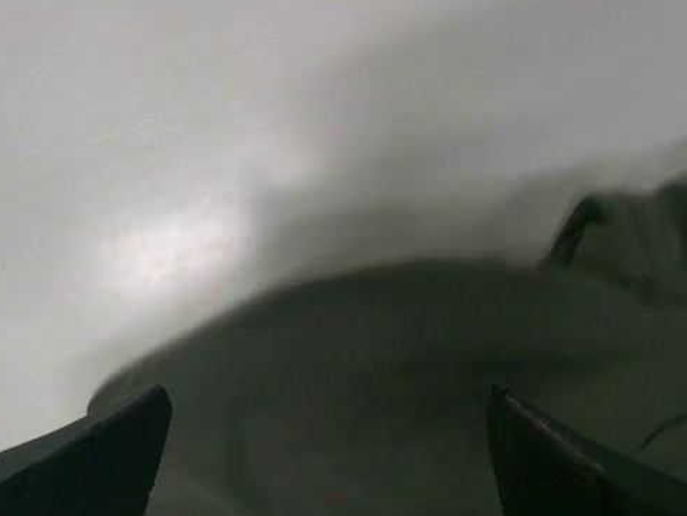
### How far does the hand have to reach forward to get level with the cloth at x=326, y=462?
A: 36 mm
B: 8 mm
C: 74 mm
D: 17 mm
A

